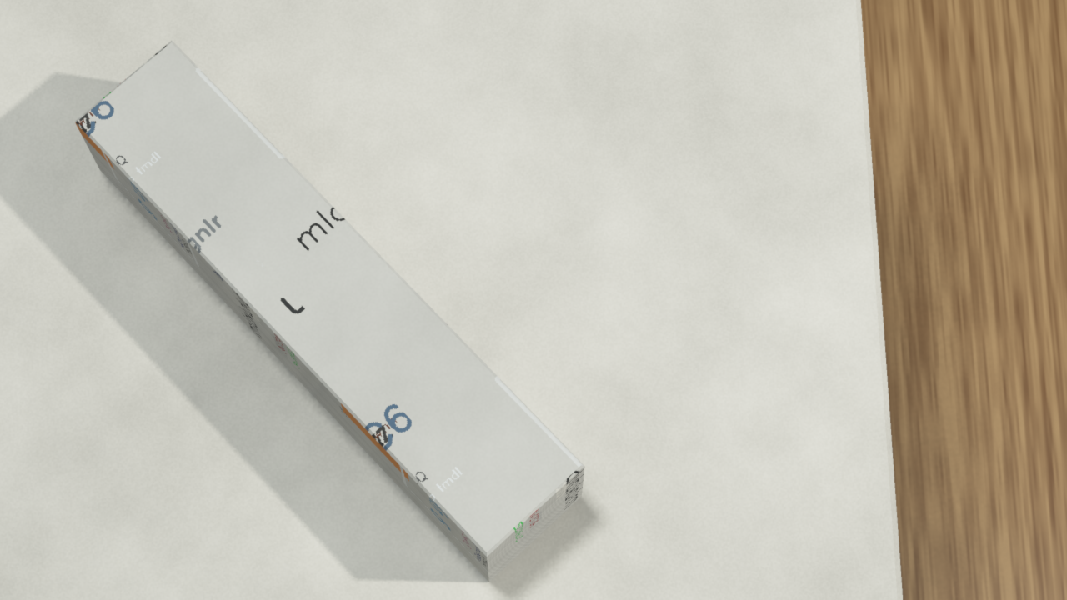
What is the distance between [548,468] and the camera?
0.683m

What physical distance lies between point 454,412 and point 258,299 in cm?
6.8

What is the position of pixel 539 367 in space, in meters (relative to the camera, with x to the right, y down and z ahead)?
(0.002, 0.022, 0.739)

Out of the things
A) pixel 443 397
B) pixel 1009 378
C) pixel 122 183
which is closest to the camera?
pixel 443 397

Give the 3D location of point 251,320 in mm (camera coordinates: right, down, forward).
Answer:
(-87, 6, 721)

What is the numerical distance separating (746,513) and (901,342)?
968mm

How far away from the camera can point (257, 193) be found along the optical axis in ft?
2.321

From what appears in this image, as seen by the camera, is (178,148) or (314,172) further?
(314,172)

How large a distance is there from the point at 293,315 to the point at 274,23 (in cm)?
12.3

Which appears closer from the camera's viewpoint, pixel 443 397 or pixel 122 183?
pixel 443 397

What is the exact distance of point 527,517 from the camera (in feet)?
2.230

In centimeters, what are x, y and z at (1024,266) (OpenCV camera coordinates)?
(35.6, -2.4, 168.9)

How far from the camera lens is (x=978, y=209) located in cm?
170.1

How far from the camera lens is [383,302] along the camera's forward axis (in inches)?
27.47

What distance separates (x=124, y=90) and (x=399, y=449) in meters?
0.143

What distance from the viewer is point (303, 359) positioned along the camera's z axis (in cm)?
69.3

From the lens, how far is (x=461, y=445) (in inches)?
26.98

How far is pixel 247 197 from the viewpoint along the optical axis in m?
0.707

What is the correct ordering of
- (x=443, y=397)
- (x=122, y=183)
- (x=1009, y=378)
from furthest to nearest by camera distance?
(x=1009, y=378) > (x=122, y=183) > (x=443, y=397)

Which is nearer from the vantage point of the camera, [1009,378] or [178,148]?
[178,148]

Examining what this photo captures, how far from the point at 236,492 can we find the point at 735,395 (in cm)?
16.0

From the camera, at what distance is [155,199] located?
707 millimetres

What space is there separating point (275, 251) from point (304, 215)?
0.014 metres
